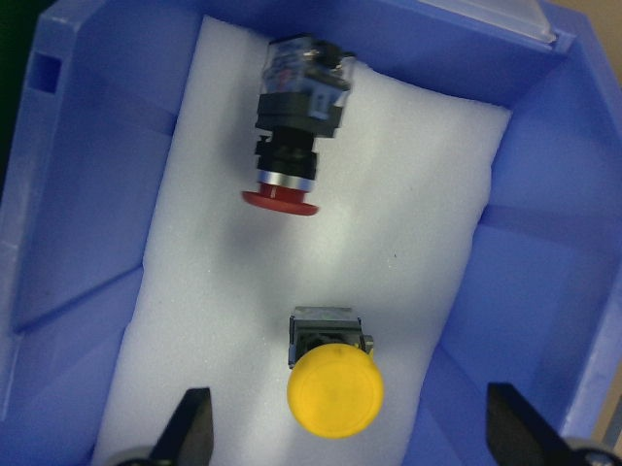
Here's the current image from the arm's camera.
How far away from the viewer does point (498, 429) sit? Estimated at 5 inches.
Point (16, 200) is how far from the camera? Around 5 inches.
I want to know how far point (118, 432) is from the camera. Looks like 10 inches.
From this vantage point, how far off is point (195, 191)? Approximately 10 inches.
